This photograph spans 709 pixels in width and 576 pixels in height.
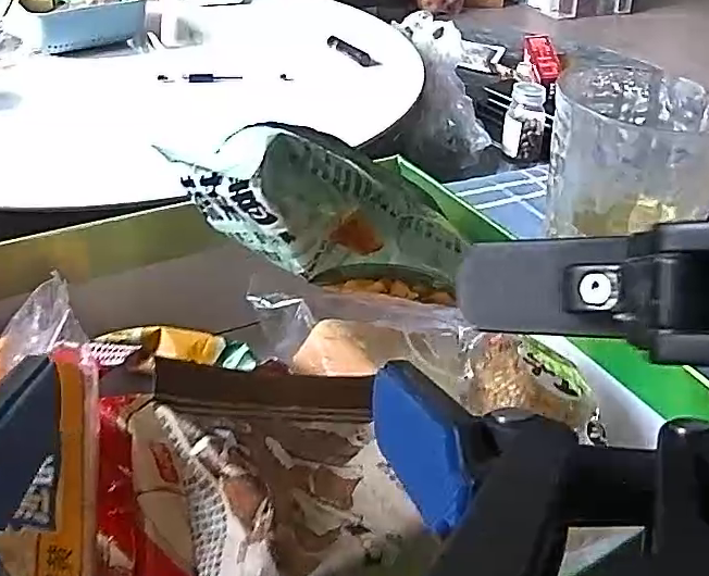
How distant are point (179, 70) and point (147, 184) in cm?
28.1

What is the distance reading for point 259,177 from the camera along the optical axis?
23.7cm

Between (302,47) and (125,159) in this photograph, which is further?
(302,47)

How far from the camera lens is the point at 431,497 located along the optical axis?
11.7 centimetres

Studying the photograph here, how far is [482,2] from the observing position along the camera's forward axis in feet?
8.747

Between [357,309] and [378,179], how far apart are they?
0.044 m

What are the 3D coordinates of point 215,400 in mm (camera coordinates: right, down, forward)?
(-34, 28, 200)

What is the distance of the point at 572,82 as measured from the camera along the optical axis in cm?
36.2

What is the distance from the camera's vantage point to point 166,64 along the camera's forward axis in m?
0.899

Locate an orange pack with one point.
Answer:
[61,480]

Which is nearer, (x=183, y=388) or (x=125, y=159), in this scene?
(x=183, y=388)

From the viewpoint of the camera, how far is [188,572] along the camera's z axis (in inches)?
7.00

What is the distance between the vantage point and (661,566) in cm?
7.0

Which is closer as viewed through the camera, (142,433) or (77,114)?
(142,433)

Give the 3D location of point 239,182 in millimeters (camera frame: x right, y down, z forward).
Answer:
(-35, -32, 244)

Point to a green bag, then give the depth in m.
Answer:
(322, 209), 0.258 m

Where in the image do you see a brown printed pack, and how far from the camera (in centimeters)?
(278, 491), 19.0 centimeters

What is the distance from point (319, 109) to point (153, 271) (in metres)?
0.535

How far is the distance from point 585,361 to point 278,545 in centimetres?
14.7

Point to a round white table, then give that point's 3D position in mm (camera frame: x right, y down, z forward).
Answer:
(104, 122), at (-244, -162, 765)

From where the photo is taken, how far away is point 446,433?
113 mm
